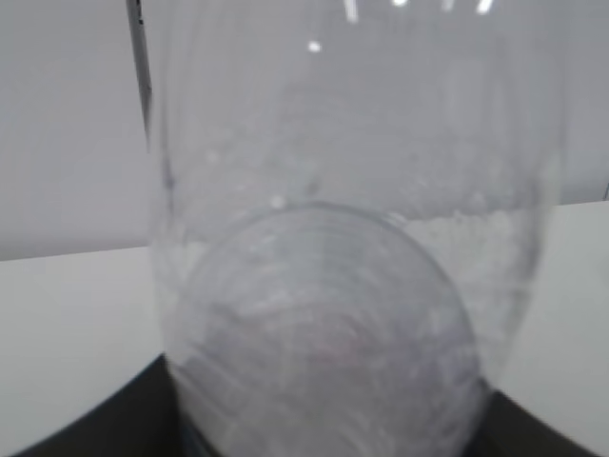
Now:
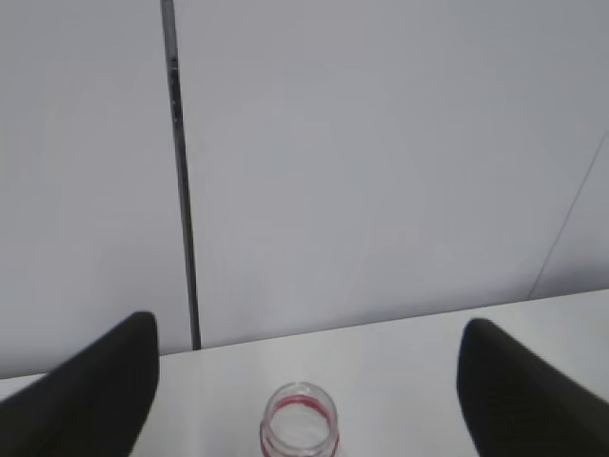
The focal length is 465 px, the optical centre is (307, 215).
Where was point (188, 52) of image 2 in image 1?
out of view
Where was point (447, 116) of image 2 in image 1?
out of view
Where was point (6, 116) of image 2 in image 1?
out of view
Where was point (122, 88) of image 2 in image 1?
out of view
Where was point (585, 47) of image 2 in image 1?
out of view
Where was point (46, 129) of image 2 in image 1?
out of view
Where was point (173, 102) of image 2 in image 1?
out of view
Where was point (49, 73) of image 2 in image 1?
out of view
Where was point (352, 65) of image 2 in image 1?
out of view
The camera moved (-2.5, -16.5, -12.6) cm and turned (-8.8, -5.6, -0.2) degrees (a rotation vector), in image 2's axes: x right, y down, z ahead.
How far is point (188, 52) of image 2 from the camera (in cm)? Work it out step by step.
In image 1: out of view, so can't triangulate
Estimated depth ≈ 33.5 cm
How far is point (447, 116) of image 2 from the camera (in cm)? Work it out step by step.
In image 1: out of view, so can't triangulate
Estimated depth ≈ 41.4 cm
